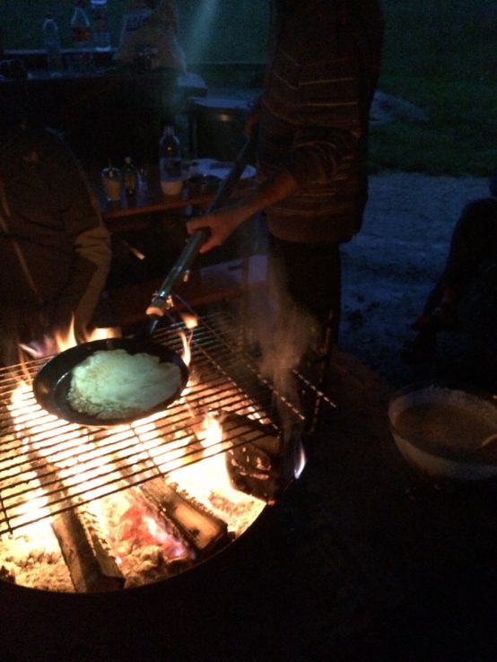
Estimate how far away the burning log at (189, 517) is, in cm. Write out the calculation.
Edge pixels: (153, 478), (216, 549)
Actual span: about 30.3 cm
Apparent span = sqrt((216 - 153)^2 + (549 - 478)^2) = 95 px
Focal length: about 520 px
Distance = focal length * actual span / apparent span = 520 * 30.3 / 95 = 165.9 cm
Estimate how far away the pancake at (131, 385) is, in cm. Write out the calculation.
Edge pixels: (69, 385), (182, 385)
Actual span: about 39.7 cm
Apparent span = 182 - 69 = 113 px
Distance = focal length * actual span / apparent span = 520 * 39.7 / 113 = 182.7 cm
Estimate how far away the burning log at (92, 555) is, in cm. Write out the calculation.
Edge pixels: (71, 508), (102, 592)
Actual span: about 27.3 cm
Apparent span = sqrt((102 - 71)^2 + (592 - 508)^2) = 90 px
Distance = focal length * actual span / apparent span = 520 * 27.3 / 90 = 157.7 cm
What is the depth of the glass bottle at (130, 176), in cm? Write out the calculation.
Edge pixels: (128, 156), (131, 195)
Actual span: about 26.3 cm
Apparent span = sqrt((131 - 128)^2 + (195 - 156)^2) = 39 px
Distance = focal length * actual span / apparent span = 520 * 26.3 / 39 = 350.7 cm
